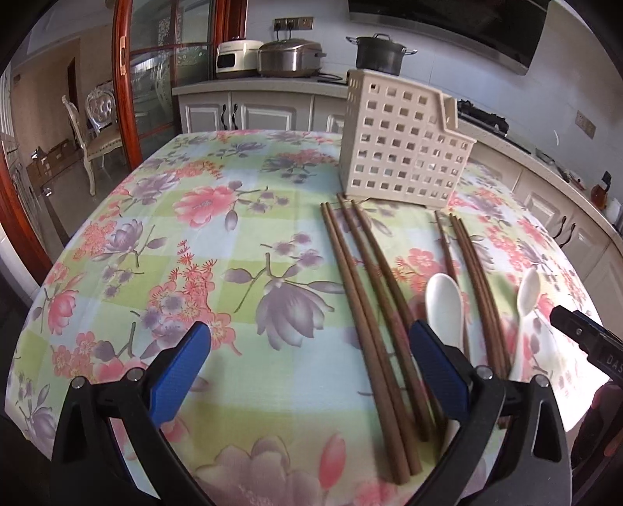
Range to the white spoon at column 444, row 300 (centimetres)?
16.1 cm from the camera.
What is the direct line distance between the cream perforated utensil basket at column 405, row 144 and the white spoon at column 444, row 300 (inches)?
My estimate is 6.3 in.
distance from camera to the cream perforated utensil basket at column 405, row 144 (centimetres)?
Roughly 21.8 cm from the viewpoint.
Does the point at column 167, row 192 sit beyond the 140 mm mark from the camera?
yes
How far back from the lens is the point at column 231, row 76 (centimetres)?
Roughly 91.8 cm from the viewpoint.
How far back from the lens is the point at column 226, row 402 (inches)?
I'd say 4.5 in.
